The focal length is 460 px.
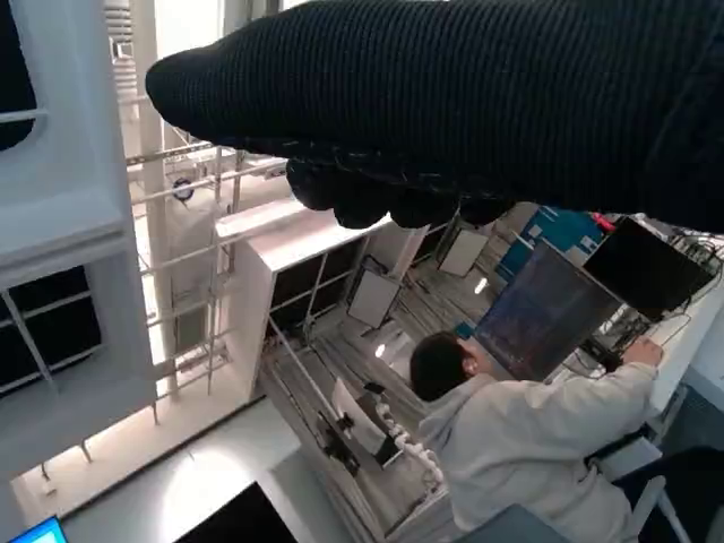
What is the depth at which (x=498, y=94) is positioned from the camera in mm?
55

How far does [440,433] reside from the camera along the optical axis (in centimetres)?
105.7

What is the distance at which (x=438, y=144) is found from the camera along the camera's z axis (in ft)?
0.20

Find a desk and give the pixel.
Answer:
[691,339]

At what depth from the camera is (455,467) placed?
1035 mm

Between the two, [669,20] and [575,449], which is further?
[575,449]

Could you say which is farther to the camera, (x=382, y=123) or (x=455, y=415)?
(x=455, y=415)

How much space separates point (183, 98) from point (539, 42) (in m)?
0.06

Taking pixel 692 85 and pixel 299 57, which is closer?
pixel 692 85

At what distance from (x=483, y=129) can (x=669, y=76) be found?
0.02 metres

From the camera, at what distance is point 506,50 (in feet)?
0.17

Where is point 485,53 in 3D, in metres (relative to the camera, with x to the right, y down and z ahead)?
(0.015, -0.026, 0.054)

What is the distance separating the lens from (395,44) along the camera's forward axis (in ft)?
0.19

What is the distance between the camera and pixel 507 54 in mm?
53

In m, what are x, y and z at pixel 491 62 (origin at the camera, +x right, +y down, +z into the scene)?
(0.016, -0.025, 0.054)

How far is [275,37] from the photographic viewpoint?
0.07 m
